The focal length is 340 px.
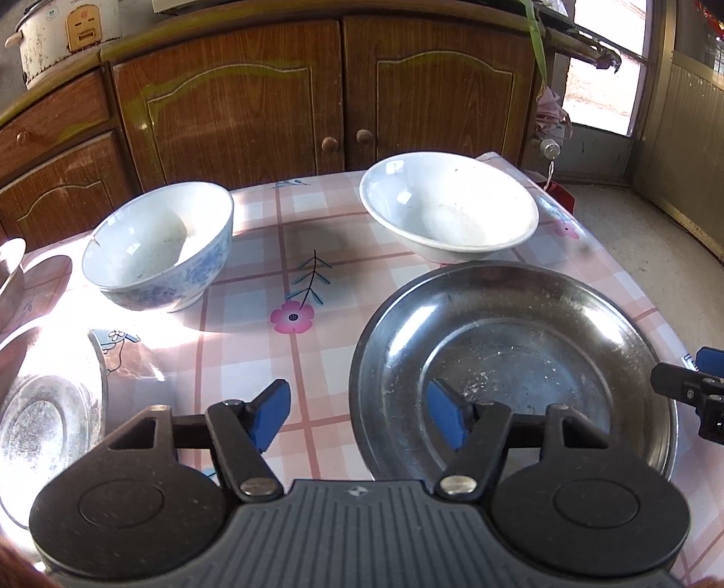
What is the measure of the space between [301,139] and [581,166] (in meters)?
1.662

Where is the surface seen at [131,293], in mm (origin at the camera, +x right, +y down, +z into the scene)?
(-142, -10, 175)

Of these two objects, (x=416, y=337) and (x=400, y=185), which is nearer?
(x=416, y=337)

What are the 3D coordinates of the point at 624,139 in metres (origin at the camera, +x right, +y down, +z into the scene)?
(1.547, -0.993, 1.332)

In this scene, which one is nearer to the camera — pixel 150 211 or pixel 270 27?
pixel 150 211

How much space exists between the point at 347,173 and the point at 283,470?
1.102 ft

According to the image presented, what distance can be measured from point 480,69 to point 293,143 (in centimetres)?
36.1

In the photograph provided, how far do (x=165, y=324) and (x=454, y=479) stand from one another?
243mm

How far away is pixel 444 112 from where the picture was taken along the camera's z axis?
0.517 metres

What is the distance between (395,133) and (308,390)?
496 millimetres

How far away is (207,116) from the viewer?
0.434m

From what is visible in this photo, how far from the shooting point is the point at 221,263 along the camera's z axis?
22.2cm

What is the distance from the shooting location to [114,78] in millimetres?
334

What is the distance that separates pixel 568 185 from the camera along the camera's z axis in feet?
4.614

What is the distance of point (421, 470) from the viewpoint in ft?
0.515

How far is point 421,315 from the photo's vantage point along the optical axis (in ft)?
0.712

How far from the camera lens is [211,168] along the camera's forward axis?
1.637 feet

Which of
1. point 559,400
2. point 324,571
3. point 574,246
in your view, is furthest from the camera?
point 574,246

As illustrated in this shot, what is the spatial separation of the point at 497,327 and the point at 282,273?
173mm

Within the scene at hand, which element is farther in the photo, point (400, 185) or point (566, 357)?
point (400, 185)

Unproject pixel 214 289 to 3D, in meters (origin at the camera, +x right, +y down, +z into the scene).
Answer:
(-0.120, -0.017, 0.260)

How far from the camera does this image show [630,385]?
0.572 ft

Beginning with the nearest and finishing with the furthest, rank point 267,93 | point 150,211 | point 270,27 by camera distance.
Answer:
point 150,211, point 270,27, point 267,93
